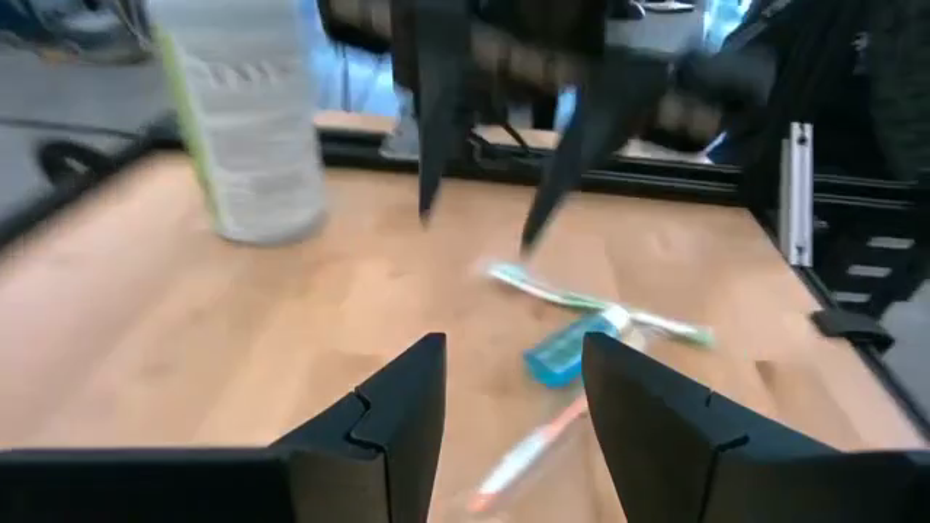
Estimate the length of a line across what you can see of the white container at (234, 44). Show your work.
Physical size: about 10.2 cm
Opposite edges: (181, 123), (313, 116)
Apparent size = sqrt((313 - 181)^2 + (123 - 116)^2) = 132 px
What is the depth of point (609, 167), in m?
0.570
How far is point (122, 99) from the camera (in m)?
2.846
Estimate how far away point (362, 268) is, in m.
0.415
